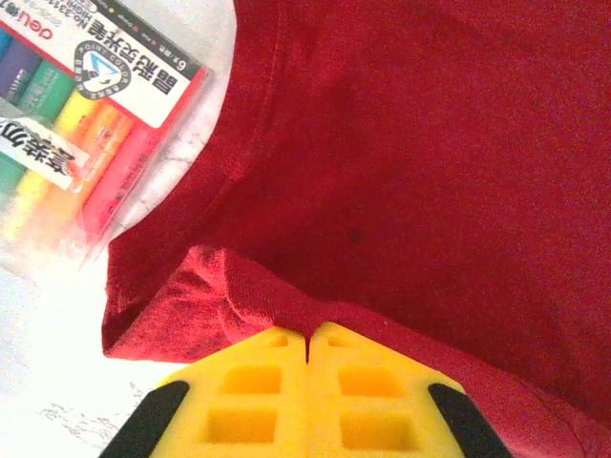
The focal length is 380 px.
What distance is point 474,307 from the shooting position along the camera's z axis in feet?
0.691

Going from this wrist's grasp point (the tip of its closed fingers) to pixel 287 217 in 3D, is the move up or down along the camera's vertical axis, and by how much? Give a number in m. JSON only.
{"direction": "up", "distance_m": 0.035}

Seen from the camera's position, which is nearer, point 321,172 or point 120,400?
point 321,172

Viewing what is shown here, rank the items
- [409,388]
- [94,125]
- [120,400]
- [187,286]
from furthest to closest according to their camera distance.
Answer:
[120,400] → [94,125] → [187,286] → [409,388]

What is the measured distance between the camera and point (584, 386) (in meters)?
0.220

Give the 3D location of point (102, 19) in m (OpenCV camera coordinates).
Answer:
(-0.088, -0.091, 0.162)

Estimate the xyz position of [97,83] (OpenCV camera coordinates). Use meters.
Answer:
(-0.093, -0.065, 0.167)

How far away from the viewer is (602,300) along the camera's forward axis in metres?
0.217

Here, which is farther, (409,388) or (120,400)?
(120,400)

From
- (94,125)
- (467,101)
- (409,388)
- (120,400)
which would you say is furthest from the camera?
(120,400)

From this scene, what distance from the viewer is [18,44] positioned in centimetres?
16.1

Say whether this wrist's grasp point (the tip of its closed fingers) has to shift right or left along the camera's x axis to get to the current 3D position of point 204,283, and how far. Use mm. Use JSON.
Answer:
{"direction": "left", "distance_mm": 39}

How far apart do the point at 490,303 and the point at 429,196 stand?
0.072m

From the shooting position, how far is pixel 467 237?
20.7 centimetres

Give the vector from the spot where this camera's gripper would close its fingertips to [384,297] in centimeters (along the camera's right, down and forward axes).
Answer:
(4.3, 0.9, 11.0)

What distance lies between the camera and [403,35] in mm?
187

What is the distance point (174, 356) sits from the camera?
18.0 cm

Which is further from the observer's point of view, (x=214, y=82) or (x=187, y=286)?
(x=214, y=82)

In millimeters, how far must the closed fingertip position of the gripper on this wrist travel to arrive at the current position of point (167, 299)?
79

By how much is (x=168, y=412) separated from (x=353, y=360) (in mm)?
34

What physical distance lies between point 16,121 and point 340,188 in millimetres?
153

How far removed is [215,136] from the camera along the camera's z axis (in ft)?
0.624

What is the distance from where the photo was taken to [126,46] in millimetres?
165

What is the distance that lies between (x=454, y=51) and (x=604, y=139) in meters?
0.097

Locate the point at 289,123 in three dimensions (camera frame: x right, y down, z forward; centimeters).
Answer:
(-0.7, -5.4, 19.4)

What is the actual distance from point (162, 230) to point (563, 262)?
0.739ft

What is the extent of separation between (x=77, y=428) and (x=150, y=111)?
0.195 meters
